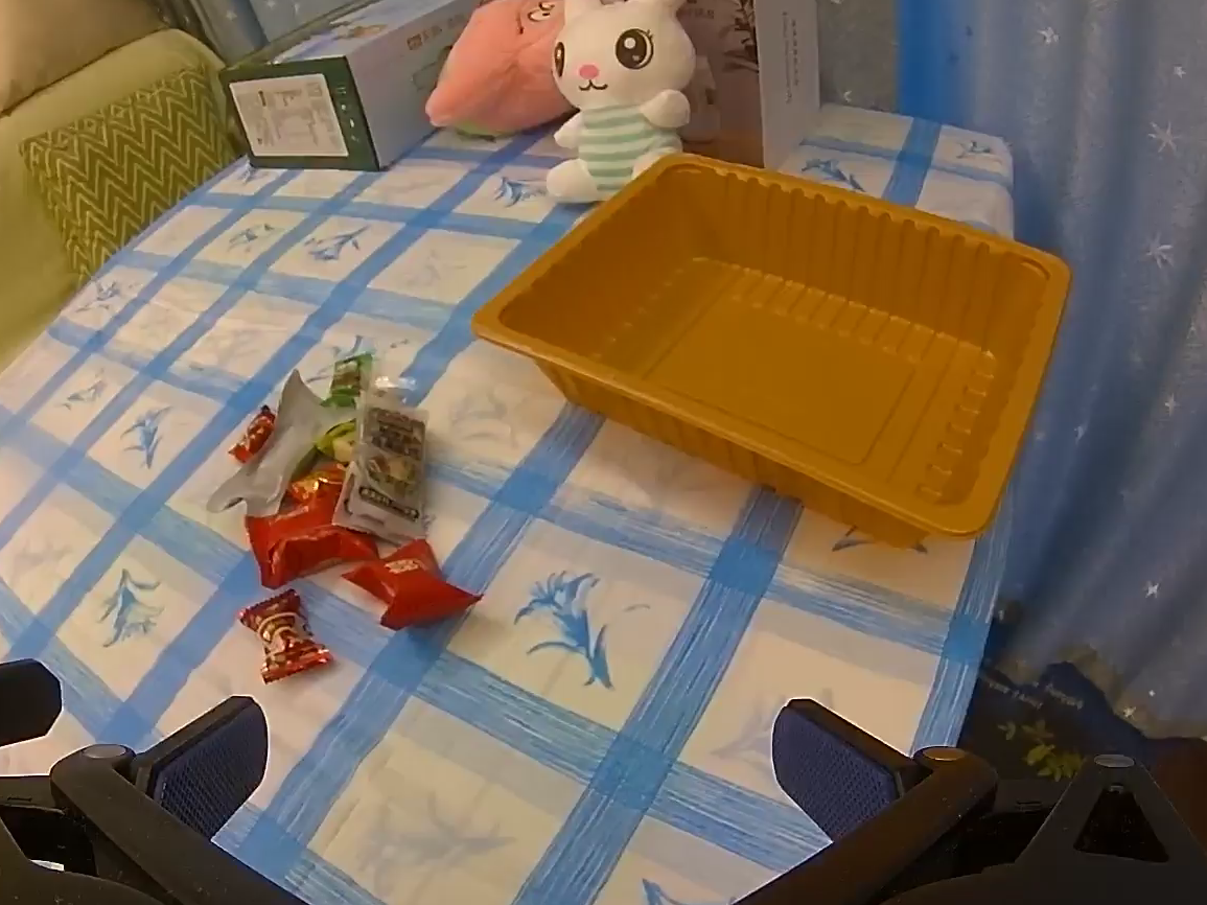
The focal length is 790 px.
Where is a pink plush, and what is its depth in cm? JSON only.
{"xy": [495, 85], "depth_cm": 62.7}
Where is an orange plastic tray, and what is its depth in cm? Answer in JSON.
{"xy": [855, 353], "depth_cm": 42.3}
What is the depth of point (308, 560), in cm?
40.4
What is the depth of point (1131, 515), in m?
0.664
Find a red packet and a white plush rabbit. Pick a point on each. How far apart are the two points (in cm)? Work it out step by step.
Red packet: at (408, 580), depth ≈ 35.9 cm
White plush rabbit: at (623, 56), depth ≈ 48.1 cm
Offset across the image ≈ 37.5 cm
Depth offset = 48.1 − 35.9 = 12.2 cm
Total distance = √(offset across the image² + depth offset²) = √(37.5² + 12.2²) = 39.4 cm
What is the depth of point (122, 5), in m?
1.282
